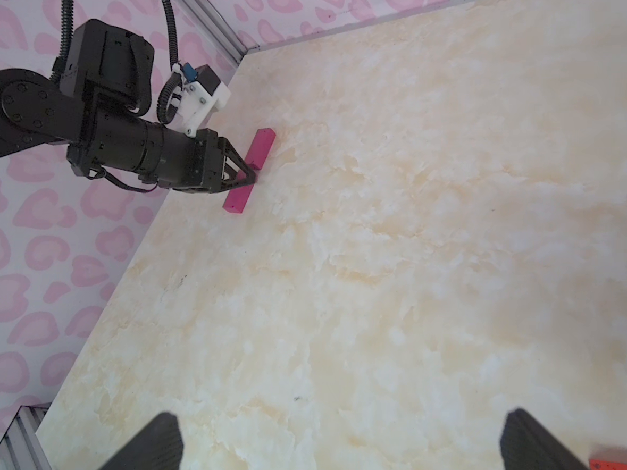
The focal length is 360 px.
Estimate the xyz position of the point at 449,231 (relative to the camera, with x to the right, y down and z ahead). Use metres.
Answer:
(0.126, -0.004, 0.321)

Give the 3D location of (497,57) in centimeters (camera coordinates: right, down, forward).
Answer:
(19.8, -17.8, 36.9)

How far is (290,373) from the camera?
356 mm

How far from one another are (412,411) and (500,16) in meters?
0.400

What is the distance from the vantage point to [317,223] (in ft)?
1.376

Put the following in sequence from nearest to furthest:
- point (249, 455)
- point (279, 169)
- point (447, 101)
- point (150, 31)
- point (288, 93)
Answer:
point (249, 455) < point (447, 101) < point (279, 169) < point (288, 93) < point (150, 31)

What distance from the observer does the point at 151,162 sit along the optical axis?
1.270ft

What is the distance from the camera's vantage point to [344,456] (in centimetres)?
29.4

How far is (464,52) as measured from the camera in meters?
0.399

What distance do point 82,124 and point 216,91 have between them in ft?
0.528

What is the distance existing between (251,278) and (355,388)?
189mm

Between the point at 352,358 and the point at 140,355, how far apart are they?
330mm

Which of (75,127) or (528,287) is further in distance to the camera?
(75,127)

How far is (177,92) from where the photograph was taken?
16.73 inches

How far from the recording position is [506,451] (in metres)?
0.093

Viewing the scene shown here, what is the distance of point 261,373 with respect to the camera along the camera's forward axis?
377 mm

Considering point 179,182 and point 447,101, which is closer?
point 447,101

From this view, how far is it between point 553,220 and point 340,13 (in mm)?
477

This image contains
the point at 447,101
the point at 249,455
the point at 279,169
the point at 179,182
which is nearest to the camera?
the point at 249,455

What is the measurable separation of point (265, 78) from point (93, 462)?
58.7cm

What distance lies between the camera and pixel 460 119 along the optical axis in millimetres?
364

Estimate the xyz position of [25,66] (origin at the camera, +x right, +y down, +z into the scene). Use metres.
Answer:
(-0.434, -0.239, 0.564)

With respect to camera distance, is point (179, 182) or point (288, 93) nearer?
point (179, 182)
